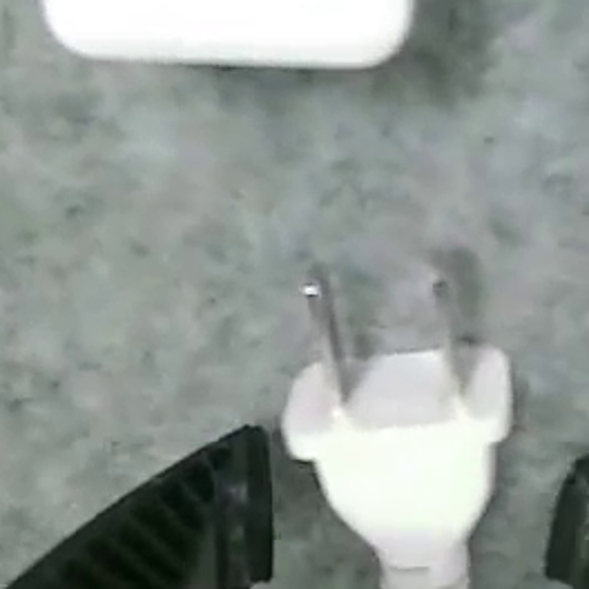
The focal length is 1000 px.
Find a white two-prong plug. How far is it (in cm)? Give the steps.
Location: (398, 431)
Endpoints: (286, 440), (493, 475)
Span in the image = √((493 - 286)² + (475 - 440)²) = 210 px
Real span ≈ 2.3 cm
Depth = focal length × real span / span in the image = 1000 × 2.3 / 210 = 11.0 cm
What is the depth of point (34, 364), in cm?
11.7
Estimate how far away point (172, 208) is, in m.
0.106
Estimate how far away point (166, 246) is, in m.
0.108
